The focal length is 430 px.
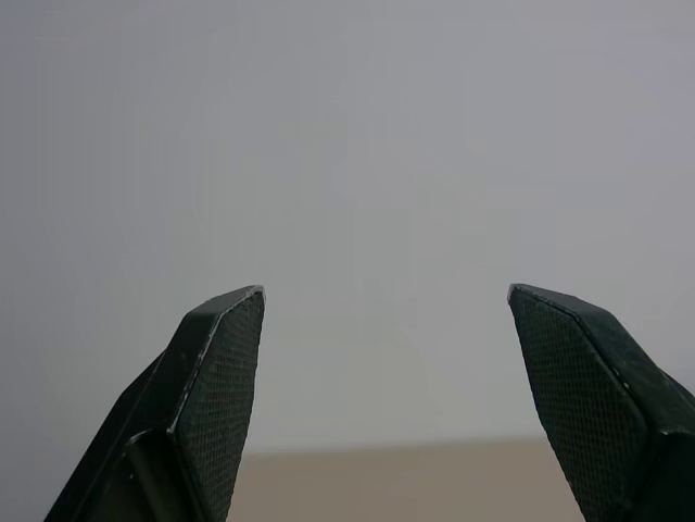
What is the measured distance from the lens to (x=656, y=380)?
2.45 inches

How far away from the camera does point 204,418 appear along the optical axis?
0.215ft

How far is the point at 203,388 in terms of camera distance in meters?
0.066

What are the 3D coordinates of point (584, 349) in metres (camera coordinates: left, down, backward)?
(-0.039, 0.014, -0.070)

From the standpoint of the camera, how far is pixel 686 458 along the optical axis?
56mm

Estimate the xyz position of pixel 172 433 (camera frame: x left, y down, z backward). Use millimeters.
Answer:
(24, 23, -57)

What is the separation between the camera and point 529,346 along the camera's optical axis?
9.5cm

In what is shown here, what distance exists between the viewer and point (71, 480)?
55 millimetres

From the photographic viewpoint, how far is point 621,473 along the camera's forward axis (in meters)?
0.062

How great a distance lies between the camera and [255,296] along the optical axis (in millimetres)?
99

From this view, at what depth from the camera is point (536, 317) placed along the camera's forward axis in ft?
0.293
